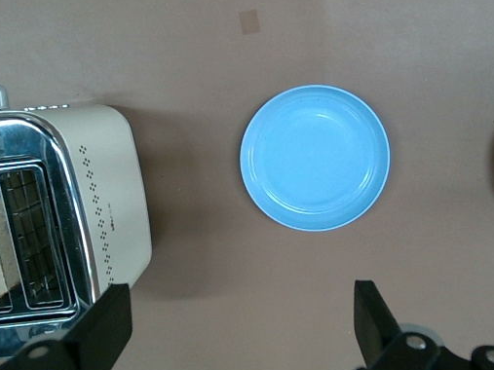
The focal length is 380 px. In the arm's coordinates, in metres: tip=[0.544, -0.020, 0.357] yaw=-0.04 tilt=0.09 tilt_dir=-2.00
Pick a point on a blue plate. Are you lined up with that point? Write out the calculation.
Blue plate: at (315, 150)
Going straight down, the gripper lands at: (270, 148)
Error right in the image ≈ 0.060 m
Error up in the image ≈ -0.004 m
Image right, in the arm's axes = (cos(yaw), sin(yaw)) = (cos(-0.04), sin(-0.04)) = (0.999, -0.040)
Image up, in the arm's axes = (-sin(yaw), cos(yaw)) = (0.040, 0.999)
Move = error right × image right + error up × image up = 0.060 × (0.999, -0.040) + (-0.004) × (0.040, 0.999) = (0.060, -0.006) m
Goal = tip + move = (0.544, -0.020) + (0.060, -0.006) = (0.604, -0.026) m
Distance to move = √(0.060² + (-0.006)²) = 0.060 m
Lined up (within 0.02 m)? 0.060 ≥ 0.02, so no
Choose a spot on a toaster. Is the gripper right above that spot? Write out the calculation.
Toaster: at (58, 165)
Going straight down, the gripper lands at: (270, 148)
Error right in the image ≈ -0.191 m
Error up in the image ≈ 0.017 m (measured in the arm's xy plane; from this camera angle, the point appears below the landing spot)
Image right, in the arm's axes = (cos(yaw), sin(yaw)) = (cos(-0.04), sin(-0.04)) = (0.999, -0.040)
Image up, in the arm's axes = (-sin(yaw), cos(yaw)) = (0.040, 0.999)
Move = error right × image right + error up × image up = -0.191 × (0.999, -0.040) + 0.017 × (0.040, 0.999) = (-0.190, 0.025) m
Goal = tip + move = (0.544, -0.020) + (-0.190, 0.025) = (0.354, 0.005) m
Distance to move = √((-0.190)² + 0.025²) = 0.192 m
Lined up (within 0.02 m)? 0.192 ≥ 0.02, so no
